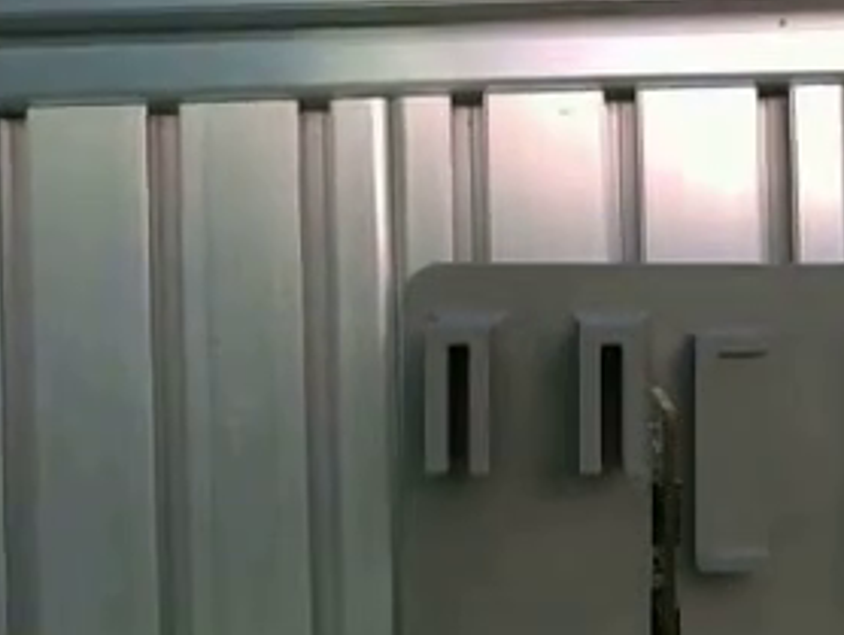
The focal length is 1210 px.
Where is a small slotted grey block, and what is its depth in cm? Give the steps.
Pixel: (459, 335)
Endpoints: (454, 470), (463, 313)
Apparent size = √((463 - 454)² + (470 - 313)²) = 157 px
Physical size ≈ 3.9 cm
Depth = focal length × physical size / apparent size = 1210 × 3.9 / 157 = 30.1 cm
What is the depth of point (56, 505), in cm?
30.9
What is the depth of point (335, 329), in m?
0.311
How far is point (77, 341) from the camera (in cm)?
31.0
